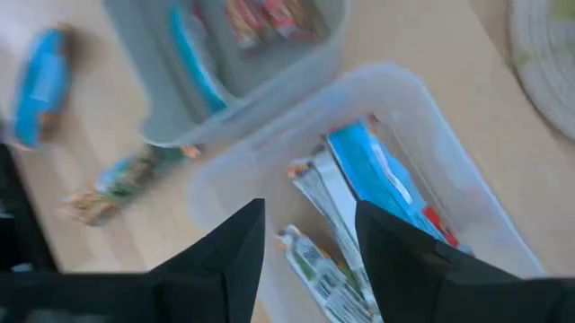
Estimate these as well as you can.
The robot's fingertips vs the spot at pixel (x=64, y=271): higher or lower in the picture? The robot's fingertips are higher in the picture.
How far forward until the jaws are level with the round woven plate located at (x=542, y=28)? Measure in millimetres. Still 100 millimetres.
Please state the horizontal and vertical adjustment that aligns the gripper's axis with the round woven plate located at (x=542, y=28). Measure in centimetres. Go 14.5 centimetres to the right and 7.0 centimetres up.
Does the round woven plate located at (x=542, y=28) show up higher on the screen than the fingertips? Yes.
